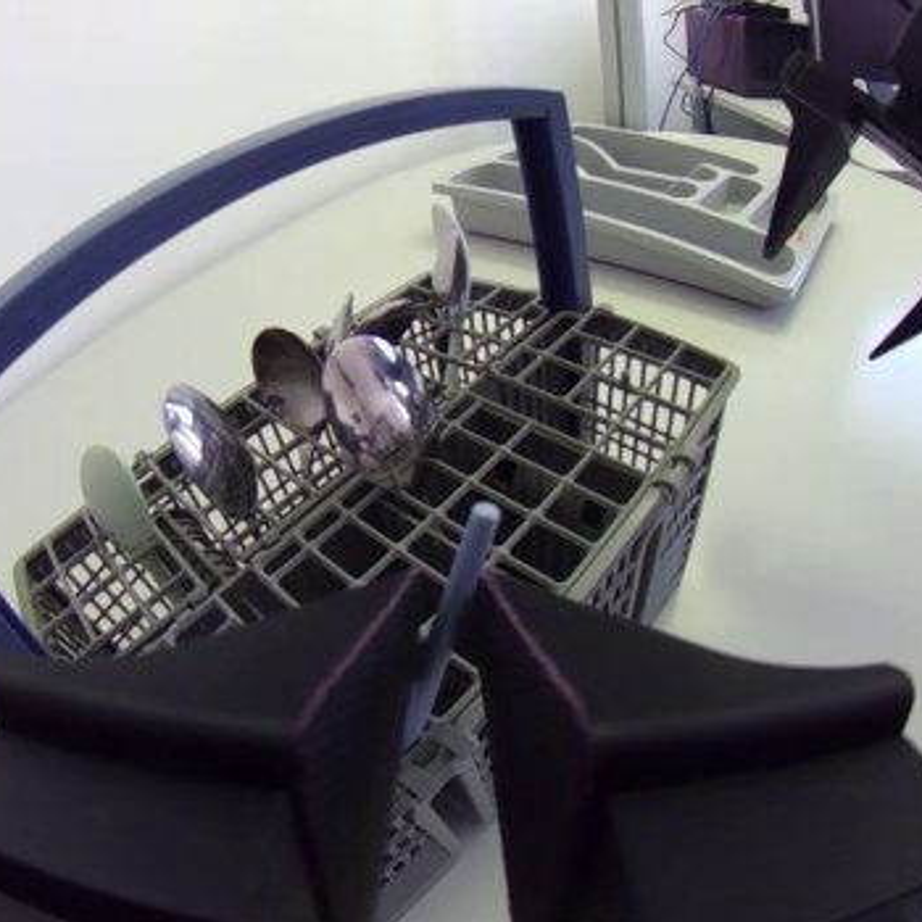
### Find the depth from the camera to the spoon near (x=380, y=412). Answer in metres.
0.154 meters

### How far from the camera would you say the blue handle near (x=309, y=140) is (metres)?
0.112 meters

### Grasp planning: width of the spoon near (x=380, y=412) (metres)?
0.027 meters

